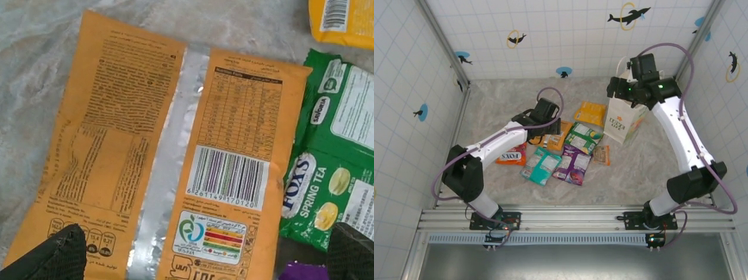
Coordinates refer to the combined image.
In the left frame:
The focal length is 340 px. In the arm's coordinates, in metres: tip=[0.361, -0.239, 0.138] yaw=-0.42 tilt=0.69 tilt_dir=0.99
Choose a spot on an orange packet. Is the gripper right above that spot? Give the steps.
Orange packet: at (229, 166)
Spot straight below the gripper: (184, 218)
Gap right in the picture: about 0.026 m
Gap up in the picture: about 0.029 m
Picture right, in the arm's axes = (cos(yaw), sin(yaw)) = (cos(-0.42), sin(-0.42)) = (0.913, -0.408)
Picture up, in the arm's axes = (-sin(yaw), cos(yaw)) = (0.408, 0.913)
Move = gap right * picture right + gap up * picture up = 0.026 * (0.913, -0.408) + 0.029 * (0.408, 0.913) = (0.036, 0.016) m
Target = tip + move = (0.361, -0.239) + (0.036, 0.016) = (0.397, -0.223) m
Length of the move = sqrt(0.036^2 + 0.016^2) = 0.039 m
Lined up (within 0.02 m)? 0.039 >= 0.02, so no
